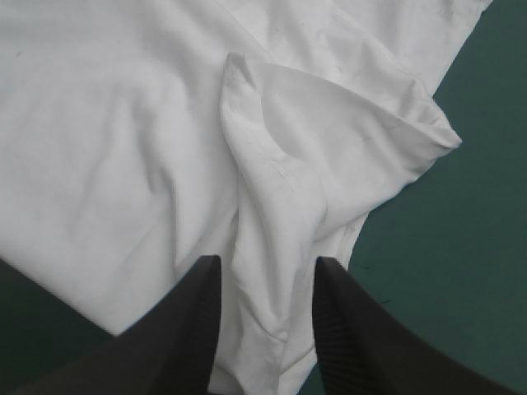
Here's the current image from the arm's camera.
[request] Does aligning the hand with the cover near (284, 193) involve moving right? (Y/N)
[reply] Y.
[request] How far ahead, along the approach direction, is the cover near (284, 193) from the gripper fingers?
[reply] Still 115 mm.
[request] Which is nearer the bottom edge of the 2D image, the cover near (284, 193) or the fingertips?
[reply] The fingertips are closer to the bottom edge than the cover near (284, 193).
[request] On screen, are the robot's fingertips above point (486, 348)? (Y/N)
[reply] Y.
